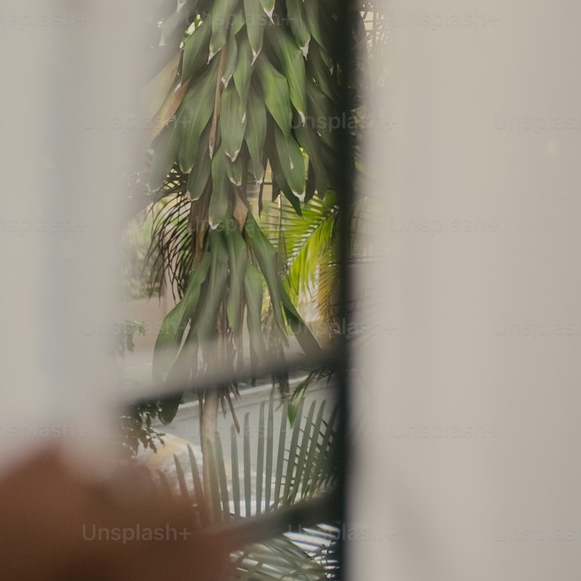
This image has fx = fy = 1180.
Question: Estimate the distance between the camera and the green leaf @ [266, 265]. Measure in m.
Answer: 2.69

